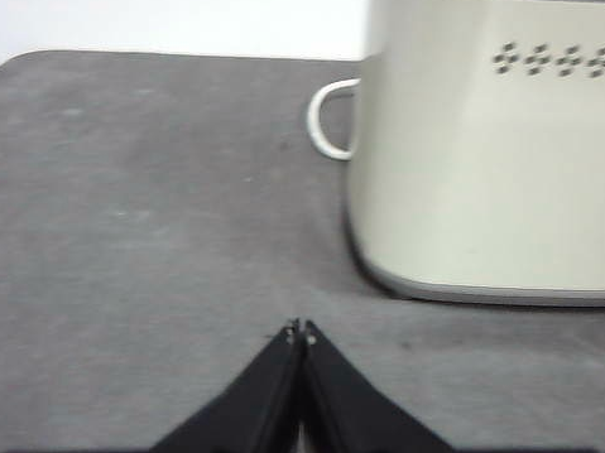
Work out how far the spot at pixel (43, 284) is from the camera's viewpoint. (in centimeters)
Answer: 33.4 centimeters from the camera.
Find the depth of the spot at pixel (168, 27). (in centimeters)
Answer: 71.9 centimeters, roughly.
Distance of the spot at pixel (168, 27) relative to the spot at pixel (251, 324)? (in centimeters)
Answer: Approximately 52.6 centimeters.
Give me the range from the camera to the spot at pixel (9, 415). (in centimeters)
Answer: Its depth is about 25.7 centimeters.
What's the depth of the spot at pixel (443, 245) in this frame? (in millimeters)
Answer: The depth is 300 millimeters.
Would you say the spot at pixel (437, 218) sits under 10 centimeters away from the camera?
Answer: no
